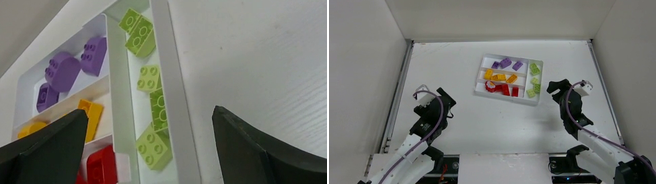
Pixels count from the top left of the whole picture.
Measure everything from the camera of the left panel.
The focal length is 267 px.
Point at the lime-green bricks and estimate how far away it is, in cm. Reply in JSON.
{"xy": [148, 78], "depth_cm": 31.8}
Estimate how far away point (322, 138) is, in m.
0.213
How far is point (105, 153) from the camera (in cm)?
32.8
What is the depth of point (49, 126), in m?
0.114
